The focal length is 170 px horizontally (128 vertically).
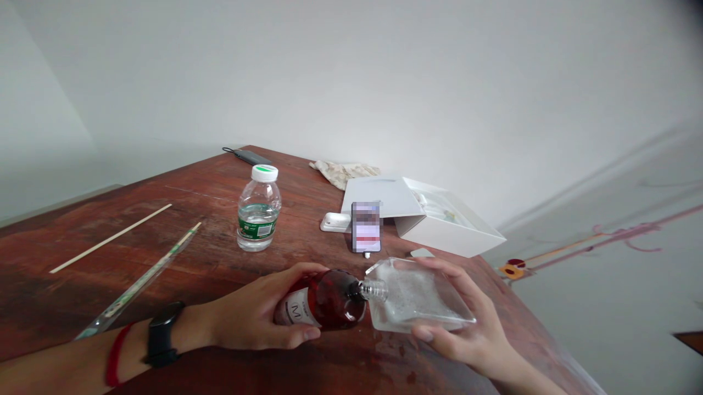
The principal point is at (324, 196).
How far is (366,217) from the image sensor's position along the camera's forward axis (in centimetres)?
40.1

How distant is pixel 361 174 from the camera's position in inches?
30.17

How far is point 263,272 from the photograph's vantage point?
29.7cm

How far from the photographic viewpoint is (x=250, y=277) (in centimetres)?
28.2

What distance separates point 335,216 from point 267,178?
8.83 inches

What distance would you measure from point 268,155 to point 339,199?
483 millimetres

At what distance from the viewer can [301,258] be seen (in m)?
0.344

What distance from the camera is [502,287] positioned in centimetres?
42.6

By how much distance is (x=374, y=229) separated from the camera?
0.403 m

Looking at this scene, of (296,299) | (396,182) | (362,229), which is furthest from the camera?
(396,182)

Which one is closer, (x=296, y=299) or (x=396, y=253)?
(x=296, y=299)

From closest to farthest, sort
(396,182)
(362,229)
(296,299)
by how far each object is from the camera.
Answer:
1. (296,299)
2. (362,229)
3. (396,182)

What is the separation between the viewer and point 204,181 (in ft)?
1.589

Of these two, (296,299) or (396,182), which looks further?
(396,182)

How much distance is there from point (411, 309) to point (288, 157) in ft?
2.765

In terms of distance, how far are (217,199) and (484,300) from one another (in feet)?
1.707

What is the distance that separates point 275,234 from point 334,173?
443 millimetres

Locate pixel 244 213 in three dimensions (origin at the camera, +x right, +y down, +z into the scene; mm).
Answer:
(-123, 34, 262)

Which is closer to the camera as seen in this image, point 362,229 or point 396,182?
point 362,229

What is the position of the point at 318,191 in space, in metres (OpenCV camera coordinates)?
(-0.024, -0.026, 0.610)

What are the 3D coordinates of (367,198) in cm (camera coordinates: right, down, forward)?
(13.1, 0.7, 52.8)

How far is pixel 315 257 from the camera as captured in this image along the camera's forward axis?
353 millimetres

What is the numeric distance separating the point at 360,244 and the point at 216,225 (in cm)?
31.4
